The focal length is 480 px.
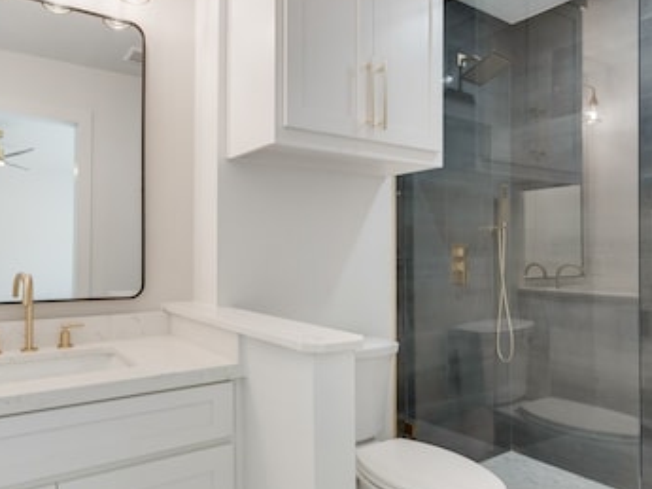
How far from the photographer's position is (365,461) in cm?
162

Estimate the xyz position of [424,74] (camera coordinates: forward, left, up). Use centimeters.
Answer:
(184, -33, 61)

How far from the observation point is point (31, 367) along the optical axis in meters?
1.31

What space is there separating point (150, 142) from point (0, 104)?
49cm

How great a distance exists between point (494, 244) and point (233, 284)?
4.47ft

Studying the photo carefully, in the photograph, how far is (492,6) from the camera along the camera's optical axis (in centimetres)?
237

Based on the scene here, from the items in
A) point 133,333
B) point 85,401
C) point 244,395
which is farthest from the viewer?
point 133,333

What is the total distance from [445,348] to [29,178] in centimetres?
198

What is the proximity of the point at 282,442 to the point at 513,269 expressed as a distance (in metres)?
1.58

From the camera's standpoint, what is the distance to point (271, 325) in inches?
53.0

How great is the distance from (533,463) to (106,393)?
1.96 meters

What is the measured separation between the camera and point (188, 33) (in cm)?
181

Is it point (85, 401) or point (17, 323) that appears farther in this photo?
point (17, 323)

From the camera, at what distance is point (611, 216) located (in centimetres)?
232

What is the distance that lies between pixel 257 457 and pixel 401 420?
46.7 inches

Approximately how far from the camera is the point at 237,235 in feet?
5.53

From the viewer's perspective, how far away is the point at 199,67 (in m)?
1.79

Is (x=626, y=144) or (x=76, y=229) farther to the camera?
(x=626, y=144)

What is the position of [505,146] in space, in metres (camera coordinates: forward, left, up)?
(2.42, -0.80, 0.45)

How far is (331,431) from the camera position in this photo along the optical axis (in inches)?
46.7

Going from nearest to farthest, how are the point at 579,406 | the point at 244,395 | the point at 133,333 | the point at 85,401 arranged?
the point at 85,401 → the point at 244,395 → the point at 133,333 → the point at 579,406

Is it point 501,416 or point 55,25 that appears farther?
point 501,416

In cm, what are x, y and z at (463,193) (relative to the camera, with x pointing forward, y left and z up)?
(246, -63, 24)
